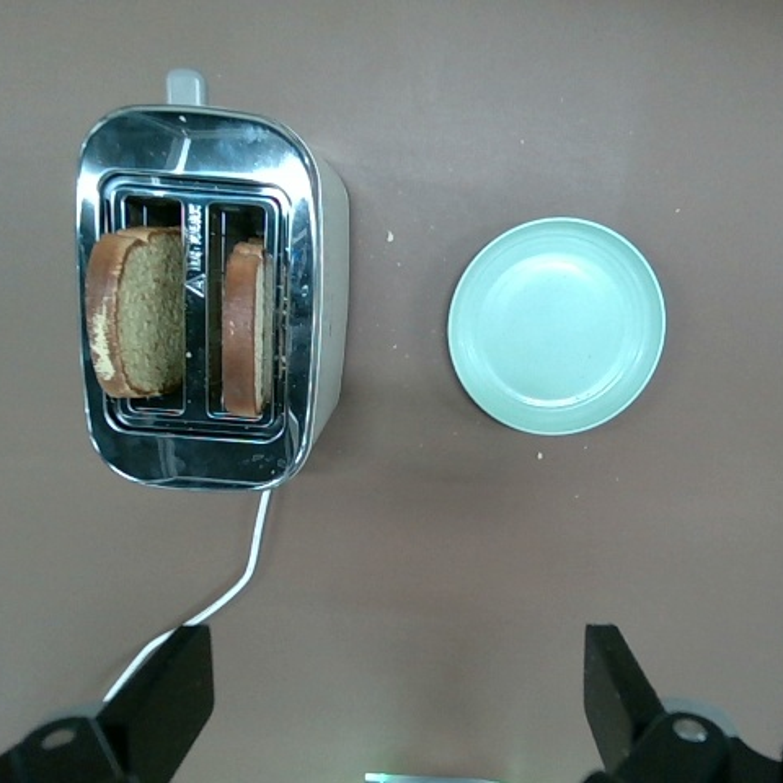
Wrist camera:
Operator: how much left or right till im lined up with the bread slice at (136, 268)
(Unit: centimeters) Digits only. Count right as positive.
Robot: -17.1
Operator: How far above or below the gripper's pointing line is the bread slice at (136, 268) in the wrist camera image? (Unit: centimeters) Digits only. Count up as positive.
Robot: 12.1
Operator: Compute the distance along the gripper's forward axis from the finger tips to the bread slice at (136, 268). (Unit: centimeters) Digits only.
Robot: 21.9
